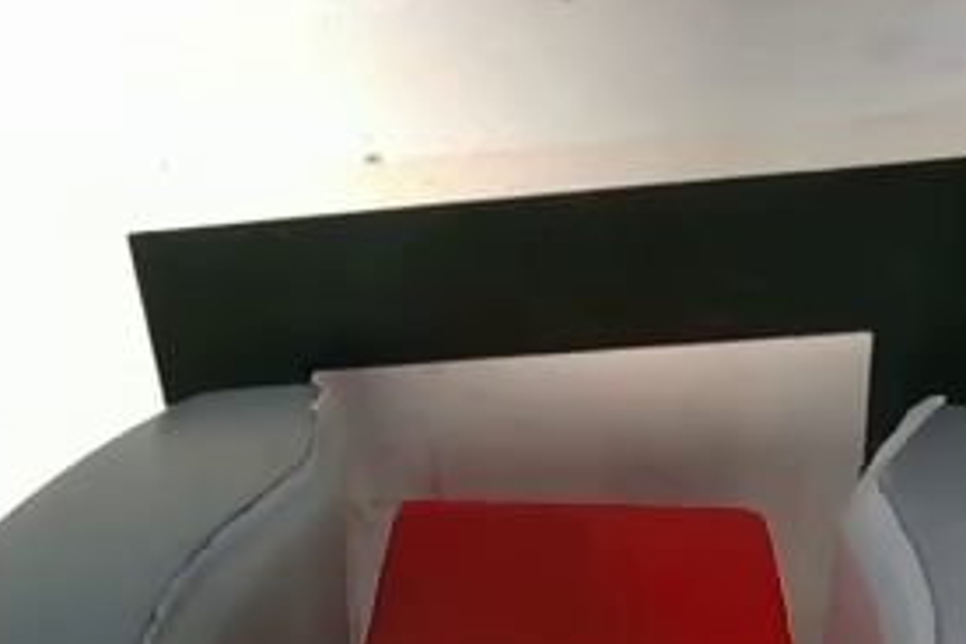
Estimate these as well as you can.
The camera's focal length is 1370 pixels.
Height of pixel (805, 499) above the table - 0.0 centimetres
